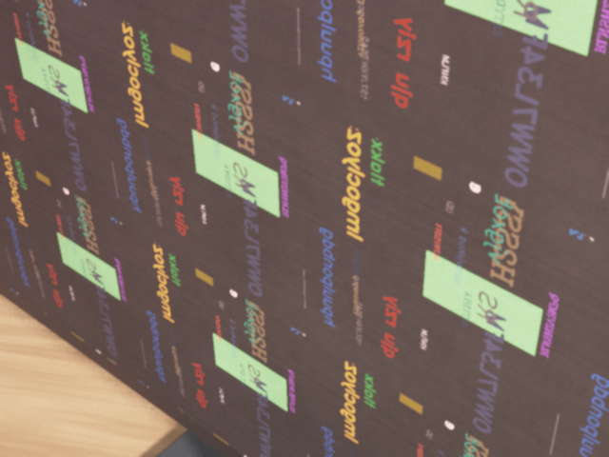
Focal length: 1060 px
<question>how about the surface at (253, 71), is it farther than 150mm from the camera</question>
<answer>yes</answer>
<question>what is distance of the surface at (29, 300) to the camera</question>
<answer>502mm</answer>
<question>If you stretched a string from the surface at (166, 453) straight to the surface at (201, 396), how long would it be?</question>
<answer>129mm</answer>
